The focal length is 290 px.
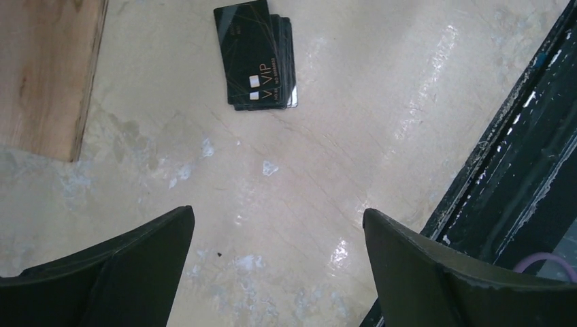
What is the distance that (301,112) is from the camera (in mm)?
304

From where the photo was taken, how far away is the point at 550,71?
29.2 cm

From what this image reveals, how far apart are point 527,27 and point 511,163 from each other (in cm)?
13.7

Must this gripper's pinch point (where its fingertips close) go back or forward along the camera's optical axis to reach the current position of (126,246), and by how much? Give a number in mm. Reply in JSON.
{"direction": "back", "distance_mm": 57}

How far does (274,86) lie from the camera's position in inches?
11.43

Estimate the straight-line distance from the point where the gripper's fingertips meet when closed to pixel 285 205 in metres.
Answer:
0.170

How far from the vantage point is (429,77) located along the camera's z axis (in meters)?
0.298

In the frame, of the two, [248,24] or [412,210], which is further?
[412,210]

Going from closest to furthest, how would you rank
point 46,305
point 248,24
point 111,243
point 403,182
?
point 46,305
point 111,243
point 248,24
point 403,182

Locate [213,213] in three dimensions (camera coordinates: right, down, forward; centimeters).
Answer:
(-8.7, 5.2, 31.9)

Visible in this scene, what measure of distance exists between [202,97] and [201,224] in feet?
0.447

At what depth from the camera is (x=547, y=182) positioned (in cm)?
30.2

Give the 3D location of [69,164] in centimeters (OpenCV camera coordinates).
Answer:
(-24.4, -0.2, 31.4)

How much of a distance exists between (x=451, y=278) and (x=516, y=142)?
12.10 inches

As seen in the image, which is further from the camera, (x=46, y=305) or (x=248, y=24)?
(x=248, y=24)

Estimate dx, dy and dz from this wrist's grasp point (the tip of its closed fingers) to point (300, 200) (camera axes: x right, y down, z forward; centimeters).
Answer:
(1.6, 1.3, 16.8)

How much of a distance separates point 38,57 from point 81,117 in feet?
0.223

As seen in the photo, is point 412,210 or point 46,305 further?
point 412,210

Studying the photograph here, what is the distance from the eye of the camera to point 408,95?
0.300 m

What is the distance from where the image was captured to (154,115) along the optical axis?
306mm

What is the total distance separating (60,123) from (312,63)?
0.266m

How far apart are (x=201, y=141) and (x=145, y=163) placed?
0.215 ft

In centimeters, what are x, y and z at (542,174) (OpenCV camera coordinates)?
(26.2, 0.9, 30.3)

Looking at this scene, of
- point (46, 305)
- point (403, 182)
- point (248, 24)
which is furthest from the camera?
point (403, 182)

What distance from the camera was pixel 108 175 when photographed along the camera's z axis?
12.40 inches

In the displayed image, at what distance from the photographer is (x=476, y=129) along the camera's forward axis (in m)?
0.304

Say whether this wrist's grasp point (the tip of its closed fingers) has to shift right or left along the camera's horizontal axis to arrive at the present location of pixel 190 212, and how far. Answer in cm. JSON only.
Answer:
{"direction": "left", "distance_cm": 4.4}
